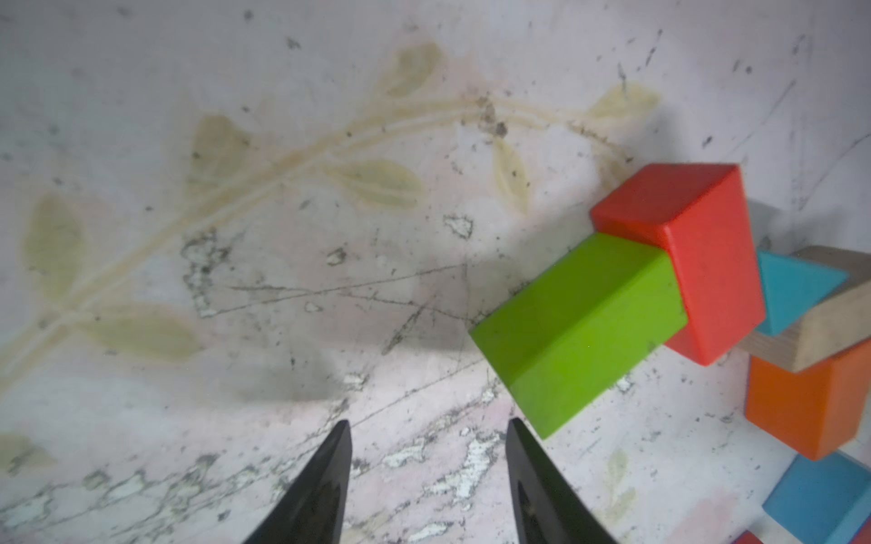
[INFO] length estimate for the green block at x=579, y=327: 6 centimeters
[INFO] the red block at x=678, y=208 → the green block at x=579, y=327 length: 4 centimeters
